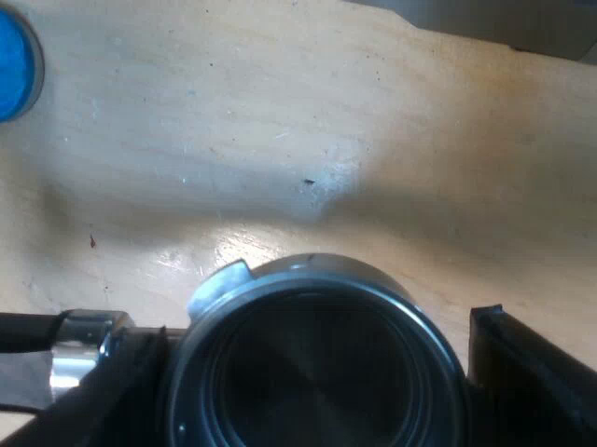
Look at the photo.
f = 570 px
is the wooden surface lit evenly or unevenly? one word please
unevenly
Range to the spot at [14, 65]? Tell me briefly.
23.6 cm or so.
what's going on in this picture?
a round metal object with a dark center is between the gripper's dark fingers above a worn, light wooden surface, with part of a blue object in the corner.
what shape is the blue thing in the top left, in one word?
round
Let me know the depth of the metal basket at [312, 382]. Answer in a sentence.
It's roughly 12.8 cm from the lens.
